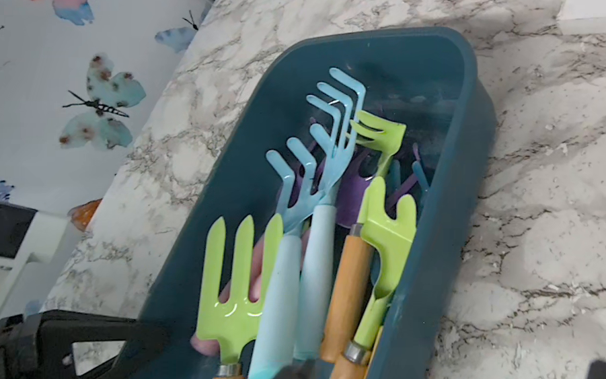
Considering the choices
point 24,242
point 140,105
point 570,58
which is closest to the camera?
point 570,58

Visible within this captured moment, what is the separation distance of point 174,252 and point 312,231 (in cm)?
12.7

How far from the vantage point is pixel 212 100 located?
26.60 inches

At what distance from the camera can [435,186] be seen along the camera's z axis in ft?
0.814

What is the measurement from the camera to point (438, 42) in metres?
0.296

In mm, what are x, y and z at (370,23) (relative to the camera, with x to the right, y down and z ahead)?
(74, -172, 487)

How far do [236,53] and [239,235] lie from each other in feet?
1.206

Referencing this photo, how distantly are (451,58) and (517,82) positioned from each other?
0.060m

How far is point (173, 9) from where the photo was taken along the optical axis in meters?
0.876

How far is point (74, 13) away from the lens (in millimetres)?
801

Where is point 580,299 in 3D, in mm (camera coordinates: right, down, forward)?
(156, 60, 231)

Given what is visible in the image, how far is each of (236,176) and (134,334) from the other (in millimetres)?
132

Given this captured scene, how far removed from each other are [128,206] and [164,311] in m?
0.328

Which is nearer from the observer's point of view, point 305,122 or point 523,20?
point 523,20

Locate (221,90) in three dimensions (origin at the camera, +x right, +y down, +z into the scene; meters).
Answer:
(-0.103, -0.131, 0.673)

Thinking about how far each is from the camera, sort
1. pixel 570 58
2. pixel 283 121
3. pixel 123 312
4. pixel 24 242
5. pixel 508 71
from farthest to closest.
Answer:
pixel 123 312 → pixel 283 121 → pixel 24 242 → pixel 508 71 → pixel 570 58

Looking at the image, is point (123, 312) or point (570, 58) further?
point (123, 312)

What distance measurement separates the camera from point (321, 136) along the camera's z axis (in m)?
0.391

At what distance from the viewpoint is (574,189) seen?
0.253 meters

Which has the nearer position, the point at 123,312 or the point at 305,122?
the point at 305,122

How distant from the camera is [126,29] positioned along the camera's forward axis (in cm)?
84.4

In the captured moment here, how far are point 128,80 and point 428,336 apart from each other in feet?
2.398

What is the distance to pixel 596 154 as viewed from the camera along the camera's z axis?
0.249 metres
